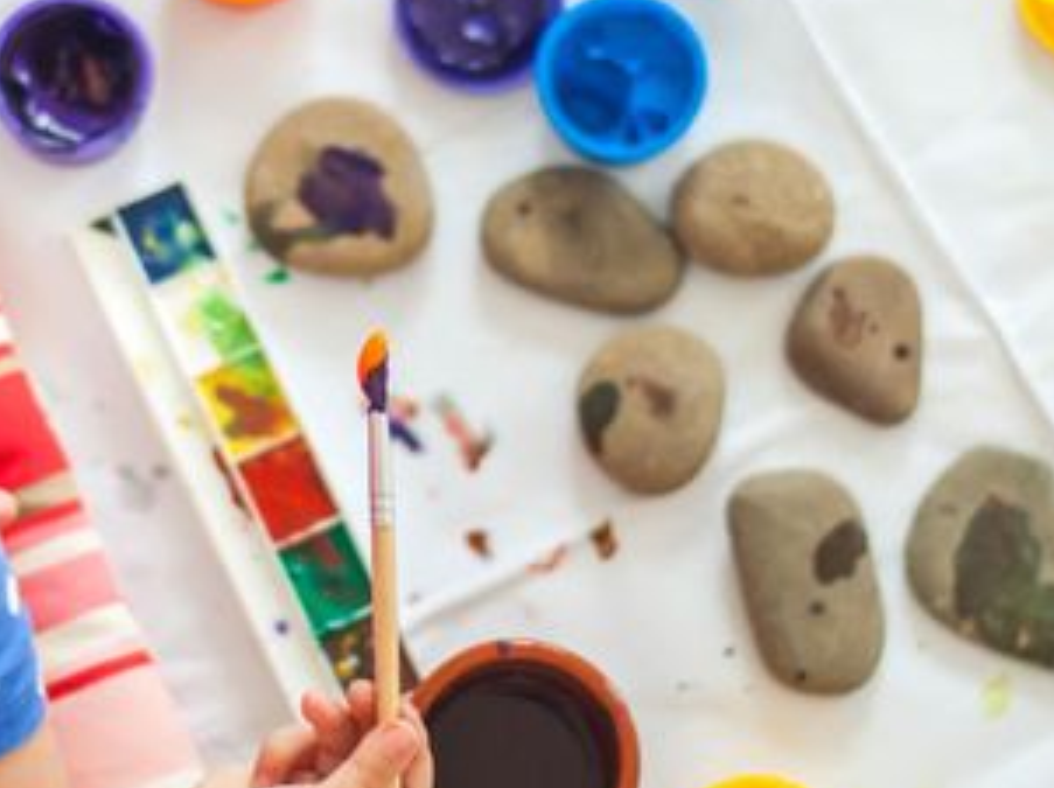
Measure the width of the painted stone near x=807, y=579 from the image. Use cm. Answer in JSON. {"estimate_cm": 4.4}
Measure the width of the stone with purple paint near x=341, y=190 from the image. Use cm. Answer in JSON. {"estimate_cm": 6.0}
Measure the width of the watercolor palette from the image. Use cm. Answer in JSON. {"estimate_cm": 4.2}
